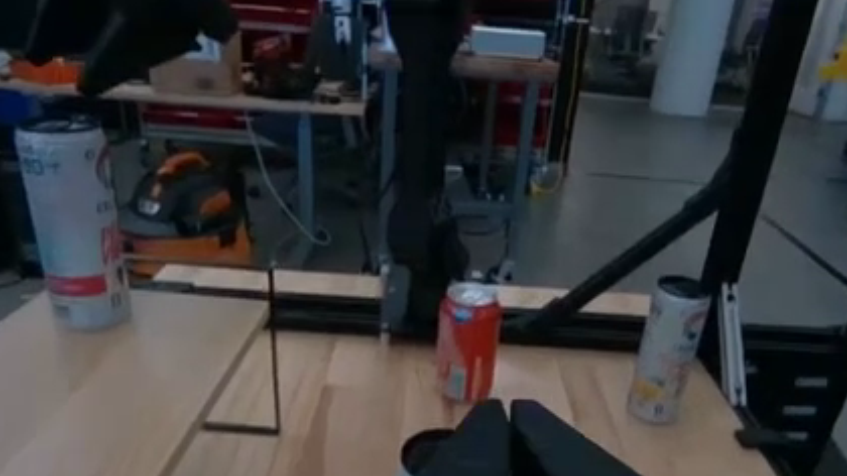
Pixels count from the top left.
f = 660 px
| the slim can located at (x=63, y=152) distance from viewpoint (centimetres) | 44.5 |
